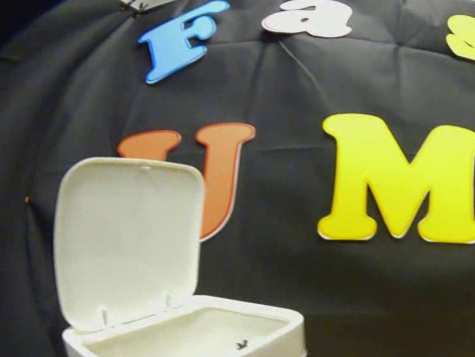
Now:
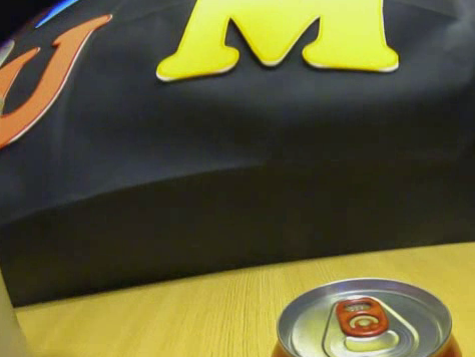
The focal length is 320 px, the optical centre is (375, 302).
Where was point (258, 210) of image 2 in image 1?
[378, 336]
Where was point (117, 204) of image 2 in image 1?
hidden
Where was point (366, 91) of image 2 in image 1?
[457, 260]
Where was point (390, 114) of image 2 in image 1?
[471, 277]
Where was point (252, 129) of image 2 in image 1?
[382, 286]
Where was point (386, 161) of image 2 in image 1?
[465, 309]
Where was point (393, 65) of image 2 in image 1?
out of view
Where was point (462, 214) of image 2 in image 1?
out of view
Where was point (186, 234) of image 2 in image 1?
[328, 346]
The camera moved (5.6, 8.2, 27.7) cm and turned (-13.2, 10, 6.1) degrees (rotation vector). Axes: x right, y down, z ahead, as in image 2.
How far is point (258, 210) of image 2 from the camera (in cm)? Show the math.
Match in image 1: (378, 336)
Lens distortion: too large to triangulate
Estimated depth ≈ 43.0 cm
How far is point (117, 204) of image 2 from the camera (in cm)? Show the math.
Match in image 1: hidden, so can't triangulate
Estimated depth ≈ 32.0 cm
